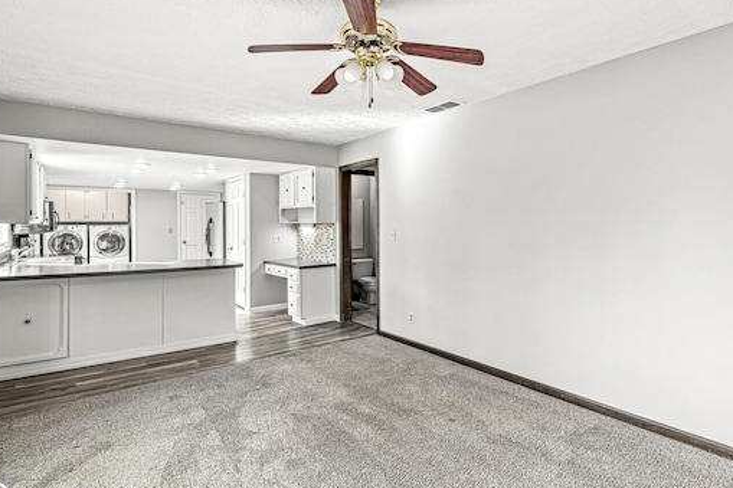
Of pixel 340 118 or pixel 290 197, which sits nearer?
pixel 340 118

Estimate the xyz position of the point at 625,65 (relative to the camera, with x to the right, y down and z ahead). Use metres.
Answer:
(1.81, -1.25, 2.91)

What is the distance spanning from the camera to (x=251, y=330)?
586cm

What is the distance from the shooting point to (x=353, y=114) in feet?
14.7

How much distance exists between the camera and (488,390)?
359cm

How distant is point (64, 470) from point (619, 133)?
13.2ft

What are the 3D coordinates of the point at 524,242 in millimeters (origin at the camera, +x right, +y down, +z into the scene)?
(1355, -15, 3659)

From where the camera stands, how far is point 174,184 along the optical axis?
8.43 metres

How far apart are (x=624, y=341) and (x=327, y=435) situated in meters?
2.13

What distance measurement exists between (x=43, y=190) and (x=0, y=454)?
4587 millimetres

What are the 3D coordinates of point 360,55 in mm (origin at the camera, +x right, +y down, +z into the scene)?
(-27, -996, 2278)

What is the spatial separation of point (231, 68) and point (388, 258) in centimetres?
288

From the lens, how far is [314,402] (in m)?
3.46

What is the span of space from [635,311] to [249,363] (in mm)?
3452

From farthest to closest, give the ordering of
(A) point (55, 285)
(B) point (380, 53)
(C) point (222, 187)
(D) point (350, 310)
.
(C) point (222, 187), (D) point (350, 310), (A) point (55, 285), (B) point (380, 53)

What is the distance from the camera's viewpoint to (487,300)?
13.2 ft

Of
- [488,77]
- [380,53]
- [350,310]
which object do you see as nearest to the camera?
[380,53]

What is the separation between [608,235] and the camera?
3060 millimetres

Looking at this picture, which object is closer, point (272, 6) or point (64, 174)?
point (272, 6)

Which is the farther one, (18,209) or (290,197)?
(290,197)

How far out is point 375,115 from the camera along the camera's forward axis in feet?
14.9

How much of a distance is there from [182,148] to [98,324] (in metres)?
2.00

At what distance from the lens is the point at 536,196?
11.6 ft
